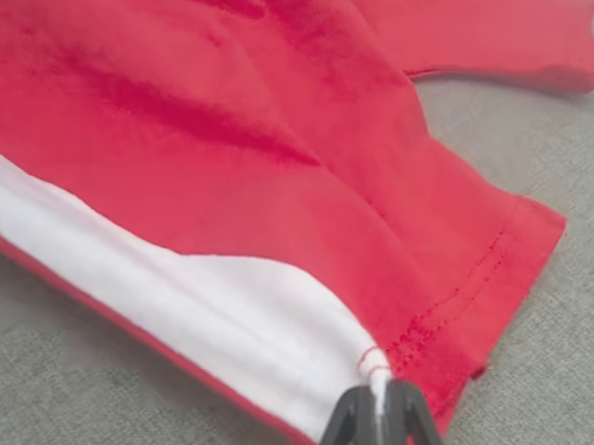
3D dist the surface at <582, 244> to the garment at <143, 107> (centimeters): 15.1
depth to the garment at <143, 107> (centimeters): 18.9
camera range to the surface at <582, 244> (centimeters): 20.0
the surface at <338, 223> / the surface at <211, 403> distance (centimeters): 5.8
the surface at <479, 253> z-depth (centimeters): 17.9
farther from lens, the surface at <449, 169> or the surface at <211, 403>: surface at <449, 169>
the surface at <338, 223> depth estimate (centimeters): 16.4
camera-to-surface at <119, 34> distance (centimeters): 19.6
